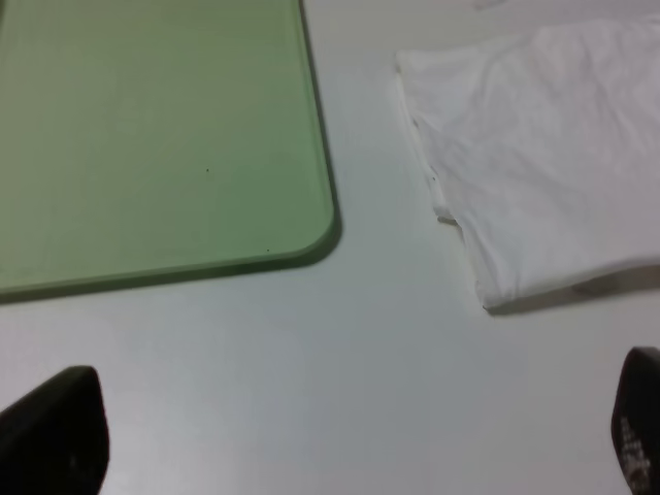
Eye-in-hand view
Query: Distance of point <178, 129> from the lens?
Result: 18.5 inches
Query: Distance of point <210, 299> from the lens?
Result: 15.6 inches
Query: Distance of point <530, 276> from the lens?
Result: 15.3 inches
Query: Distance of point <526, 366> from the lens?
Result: 14.5 inches
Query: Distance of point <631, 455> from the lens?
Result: 4.3 inches
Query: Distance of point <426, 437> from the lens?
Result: 13.7 inches
